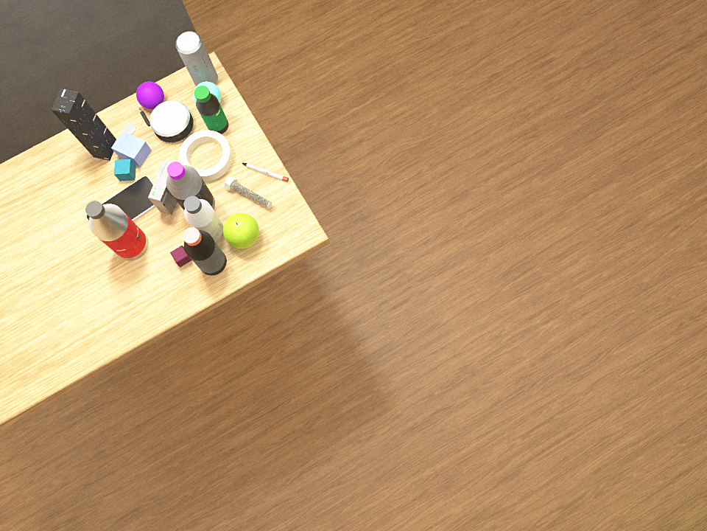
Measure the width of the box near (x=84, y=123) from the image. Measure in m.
0.06

